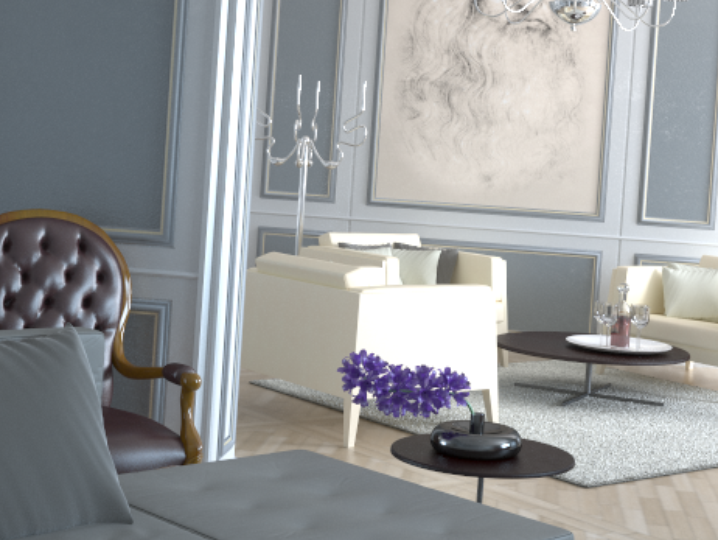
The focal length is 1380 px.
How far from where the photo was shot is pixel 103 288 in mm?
3800

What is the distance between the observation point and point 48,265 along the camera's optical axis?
12.2ft

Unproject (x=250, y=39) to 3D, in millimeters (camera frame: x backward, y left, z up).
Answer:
(-4041, 317, 676)

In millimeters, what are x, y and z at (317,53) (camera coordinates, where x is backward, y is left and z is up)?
(-7494, 225, 1180)

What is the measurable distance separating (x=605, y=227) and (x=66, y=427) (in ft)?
17.4

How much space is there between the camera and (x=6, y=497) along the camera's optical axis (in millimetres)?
2326

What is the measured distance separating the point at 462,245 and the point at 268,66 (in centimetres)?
144

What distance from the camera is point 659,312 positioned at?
6.88 metres

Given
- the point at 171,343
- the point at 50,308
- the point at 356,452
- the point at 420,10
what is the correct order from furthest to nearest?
the point at 420,10 → the point at 356,452 → the point at 171,343 → the point at 50,308

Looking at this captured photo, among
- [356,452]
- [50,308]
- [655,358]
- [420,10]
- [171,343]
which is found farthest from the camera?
[420,10]

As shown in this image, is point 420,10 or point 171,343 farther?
point 420,10

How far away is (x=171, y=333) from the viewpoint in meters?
3.96

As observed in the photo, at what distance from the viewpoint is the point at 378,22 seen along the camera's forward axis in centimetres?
744

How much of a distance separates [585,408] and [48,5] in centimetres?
298

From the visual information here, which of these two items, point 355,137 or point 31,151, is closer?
point 31,151

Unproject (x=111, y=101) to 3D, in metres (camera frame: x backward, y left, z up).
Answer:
(-3.93, 0.70, 0.48)

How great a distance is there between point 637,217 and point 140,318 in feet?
13.1

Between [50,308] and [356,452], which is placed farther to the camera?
[356,452]

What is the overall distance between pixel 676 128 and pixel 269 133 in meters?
2.21

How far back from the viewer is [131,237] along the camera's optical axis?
3937 millimetres

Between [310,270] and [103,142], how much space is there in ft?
4.48

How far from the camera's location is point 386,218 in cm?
752

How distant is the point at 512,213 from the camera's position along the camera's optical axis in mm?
7421
